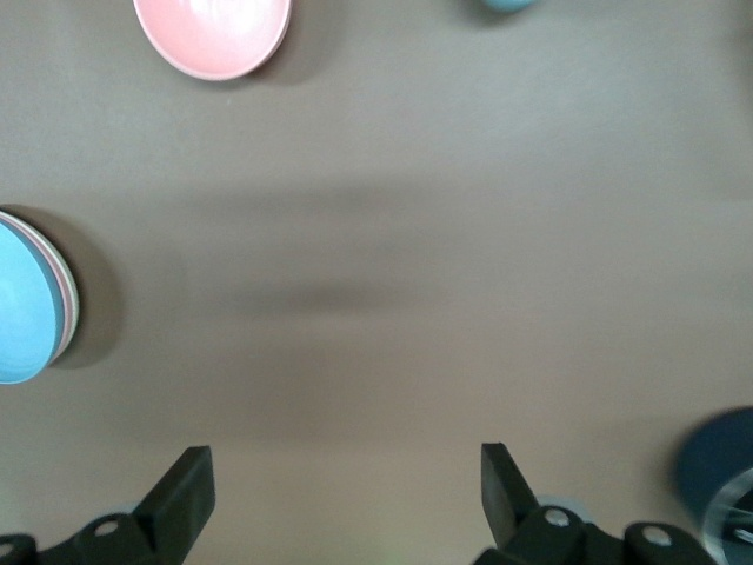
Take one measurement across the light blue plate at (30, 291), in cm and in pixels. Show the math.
True span ≈ 14.5 cm
Opposite edges: (31, 244), (31, 377)
Span in the image = 377 - 244 = 133 px
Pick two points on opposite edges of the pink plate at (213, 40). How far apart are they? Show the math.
True span ≈ 11.4 cm
Opposite edges: (150, 40), (280, 40)
Span in the image = 280 - 150 = 130 px
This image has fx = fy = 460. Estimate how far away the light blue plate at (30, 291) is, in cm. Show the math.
Distance from the camera = focal length × true span / span in the image = 460 × 14.5 / 133 = 50.2 cm
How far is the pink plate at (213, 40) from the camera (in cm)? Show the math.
Distance from the camera = focal length × true span / span in the image = 460 × 11.4 / 130 = 40.3 cm
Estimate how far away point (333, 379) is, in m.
0.52
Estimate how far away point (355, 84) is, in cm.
42.9
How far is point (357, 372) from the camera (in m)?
0.52
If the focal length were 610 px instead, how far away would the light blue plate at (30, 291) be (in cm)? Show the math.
Distance from the camera = focal length × true span / span in the image = 610 × 14.5 / 133 = 66.5 cm
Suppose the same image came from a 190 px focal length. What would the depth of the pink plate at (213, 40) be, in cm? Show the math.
Distance from the camera = focal length × true span / span in the image = 190 × 11.4 / 130 = 16.7 cm
